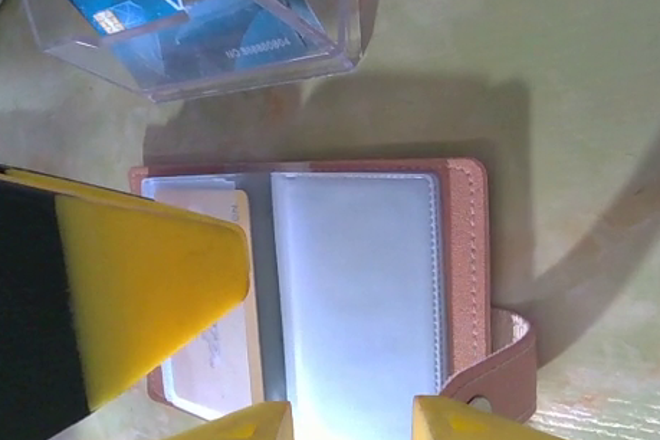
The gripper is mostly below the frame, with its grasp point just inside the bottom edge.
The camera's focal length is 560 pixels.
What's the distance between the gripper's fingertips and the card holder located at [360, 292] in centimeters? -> 7.4
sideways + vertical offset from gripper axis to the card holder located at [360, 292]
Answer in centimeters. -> right by 0.4 / down by 2.1
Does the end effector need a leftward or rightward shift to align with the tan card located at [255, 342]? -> left
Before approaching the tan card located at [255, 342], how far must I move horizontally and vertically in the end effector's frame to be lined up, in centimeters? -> left by 3.2 / down by 5.2
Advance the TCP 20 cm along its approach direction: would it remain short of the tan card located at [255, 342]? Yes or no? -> no
